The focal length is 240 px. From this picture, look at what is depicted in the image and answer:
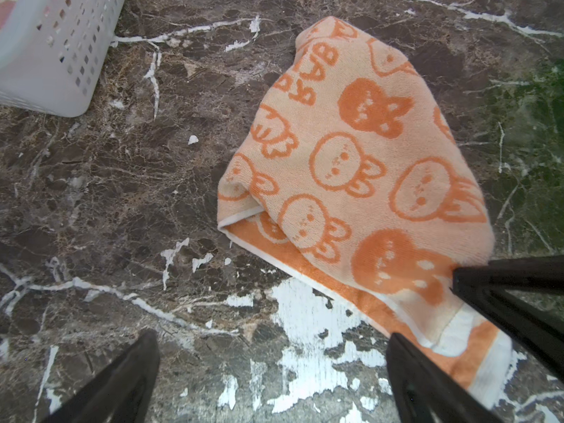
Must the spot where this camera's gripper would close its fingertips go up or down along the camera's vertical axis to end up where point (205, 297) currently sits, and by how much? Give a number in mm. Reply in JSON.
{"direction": "down", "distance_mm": 20}

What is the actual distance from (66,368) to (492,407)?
362 mm

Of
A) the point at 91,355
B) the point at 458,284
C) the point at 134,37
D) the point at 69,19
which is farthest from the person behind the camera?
the point at 134,37

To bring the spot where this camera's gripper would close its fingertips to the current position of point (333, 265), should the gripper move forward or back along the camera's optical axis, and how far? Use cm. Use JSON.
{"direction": "forward", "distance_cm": 9.0}

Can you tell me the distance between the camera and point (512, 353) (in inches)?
8.96

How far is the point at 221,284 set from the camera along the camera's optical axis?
0.209 m

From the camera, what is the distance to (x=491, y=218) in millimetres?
250

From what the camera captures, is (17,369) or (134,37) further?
(134,37)

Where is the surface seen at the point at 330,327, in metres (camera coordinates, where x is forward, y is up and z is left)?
(0.213, -0.096, -0.043)

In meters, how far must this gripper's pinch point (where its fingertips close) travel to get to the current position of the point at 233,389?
0.138

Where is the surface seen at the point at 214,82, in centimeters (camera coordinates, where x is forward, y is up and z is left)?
(24.3, 12.5, 7.1)

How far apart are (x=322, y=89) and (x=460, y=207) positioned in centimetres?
13.4

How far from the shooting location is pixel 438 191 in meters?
0.168

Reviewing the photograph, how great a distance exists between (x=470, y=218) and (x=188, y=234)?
0.212 metres

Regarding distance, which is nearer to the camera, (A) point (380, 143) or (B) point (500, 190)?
(A) point (380, 143)

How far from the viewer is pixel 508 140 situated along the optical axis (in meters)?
0.268

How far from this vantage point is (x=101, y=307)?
194 millimetres

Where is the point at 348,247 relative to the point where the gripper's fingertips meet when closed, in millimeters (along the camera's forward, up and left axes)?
(89, 25, -56)

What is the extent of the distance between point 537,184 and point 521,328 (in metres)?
0.225

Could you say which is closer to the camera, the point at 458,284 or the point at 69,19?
the point at 458,284

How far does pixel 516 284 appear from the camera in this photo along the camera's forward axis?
0.374 feet

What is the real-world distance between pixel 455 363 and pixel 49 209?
0.374 metres

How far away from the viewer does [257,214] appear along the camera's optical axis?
0.211m

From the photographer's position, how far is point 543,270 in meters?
0.106

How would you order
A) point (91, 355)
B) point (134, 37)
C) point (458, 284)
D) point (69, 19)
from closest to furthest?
point (458, 284) → point (69, 19) → point (91, 355) → point (134, 37)

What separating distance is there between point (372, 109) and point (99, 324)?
0.932 ft

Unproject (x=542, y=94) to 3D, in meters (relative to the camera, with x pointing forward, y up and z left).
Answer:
(0.284, 0.124, -0.293)
